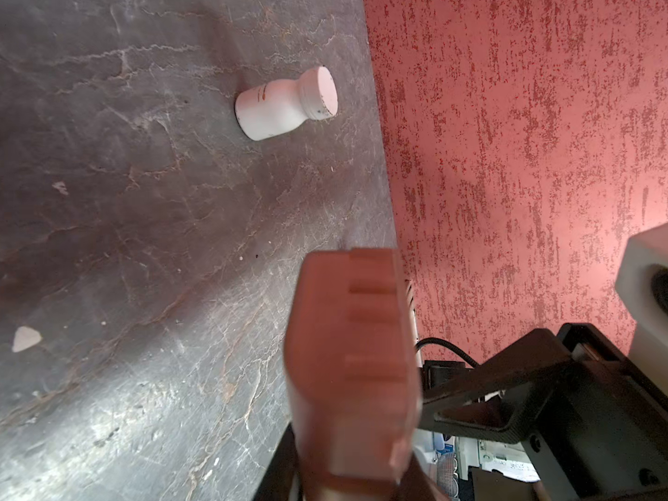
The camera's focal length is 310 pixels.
1. real length of the white plastic bottle? Roughly is fine.
8 cm
2. How far is the white plastic bottle from where the picture was taken? Roughly is fine.
23 cm
